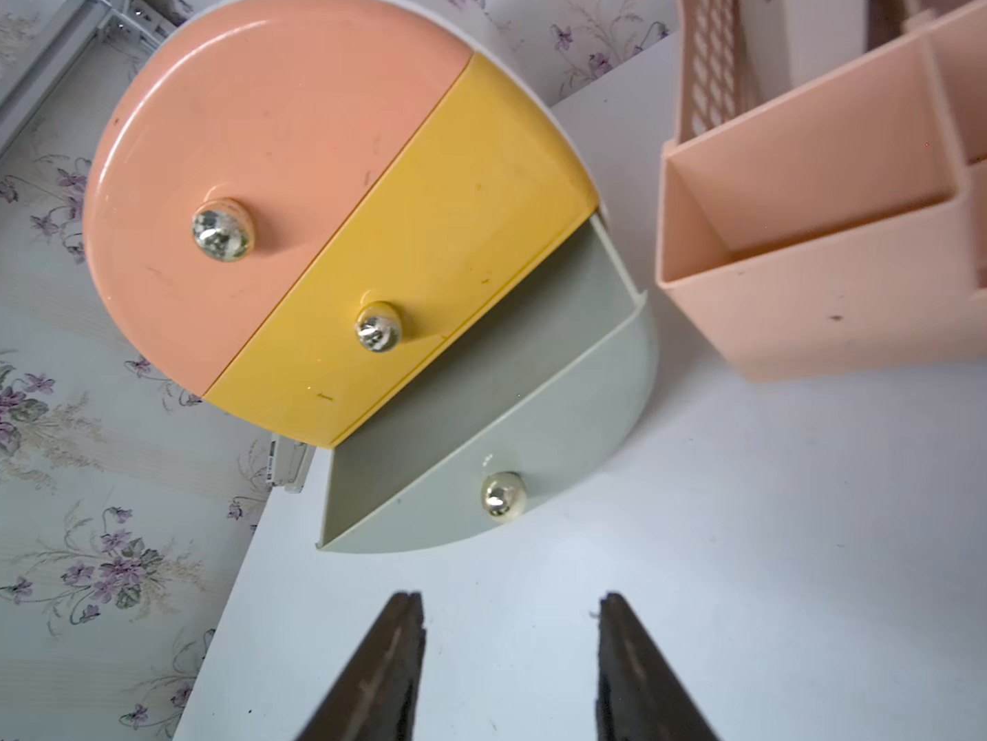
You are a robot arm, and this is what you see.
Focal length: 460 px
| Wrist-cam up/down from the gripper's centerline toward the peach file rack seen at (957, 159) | up |
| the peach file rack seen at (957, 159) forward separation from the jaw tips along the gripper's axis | 7.2 cm |
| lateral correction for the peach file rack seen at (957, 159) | 12.3 cm to the right |
